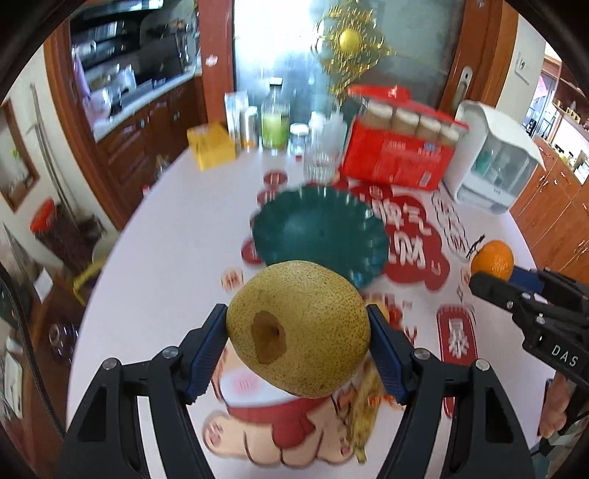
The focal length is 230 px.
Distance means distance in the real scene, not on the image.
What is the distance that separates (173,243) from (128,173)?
1.131 meters

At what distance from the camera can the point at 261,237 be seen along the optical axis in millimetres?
373

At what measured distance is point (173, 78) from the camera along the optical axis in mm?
1285

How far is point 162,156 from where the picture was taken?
1.378m

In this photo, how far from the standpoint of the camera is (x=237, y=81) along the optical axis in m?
0.499

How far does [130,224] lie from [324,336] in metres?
0.496

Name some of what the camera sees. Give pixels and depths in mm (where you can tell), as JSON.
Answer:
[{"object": "red carton", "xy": [398, 155], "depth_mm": 436}, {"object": "dark green scalloped plate", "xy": [320, 236], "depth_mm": 400}, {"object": "white appliance", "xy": [493, 170]}, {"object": "yellow-green pear", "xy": [298, 328], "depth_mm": 85}, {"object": "yellow box", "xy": [212, 146], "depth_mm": 501}]

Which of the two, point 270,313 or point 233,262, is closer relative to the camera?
point 270,313

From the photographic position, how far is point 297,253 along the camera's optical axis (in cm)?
37.7

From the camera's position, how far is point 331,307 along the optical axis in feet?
0.291

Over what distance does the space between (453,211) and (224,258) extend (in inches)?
22.64

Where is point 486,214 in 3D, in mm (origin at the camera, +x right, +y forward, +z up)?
(598, 506, 109)

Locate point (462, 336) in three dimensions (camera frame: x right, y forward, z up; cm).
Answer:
(30.6, 30.1, -15.7)

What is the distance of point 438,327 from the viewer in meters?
0.313

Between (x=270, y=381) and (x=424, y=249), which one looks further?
(x=424, y=249)

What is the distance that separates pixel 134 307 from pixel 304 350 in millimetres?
354

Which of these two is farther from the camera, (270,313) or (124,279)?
(124,279)

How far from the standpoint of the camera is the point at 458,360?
27.6 centimetres
